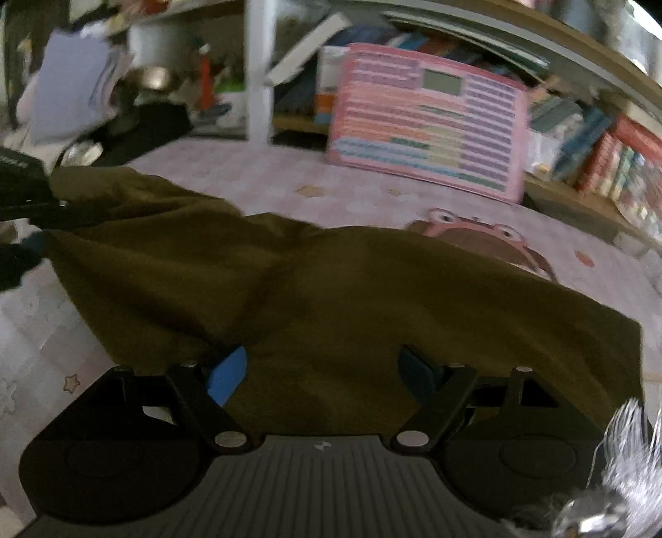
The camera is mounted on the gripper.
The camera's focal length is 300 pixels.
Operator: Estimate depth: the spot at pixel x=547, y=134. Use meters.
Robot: 0.40 meters
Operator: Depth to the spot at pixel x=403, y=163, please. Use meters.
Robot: 0.43 meters
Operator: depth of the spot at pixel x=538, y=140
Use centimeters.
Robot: 40 centimeters
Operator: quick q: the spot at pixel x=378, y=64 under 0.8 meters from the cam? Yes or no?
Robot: yes
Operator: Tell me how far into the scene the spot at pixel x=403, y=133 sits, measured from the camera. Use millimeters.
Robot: 419 millimeters
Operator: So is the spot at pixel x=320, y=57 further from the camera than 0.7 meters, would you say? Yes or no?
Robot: no
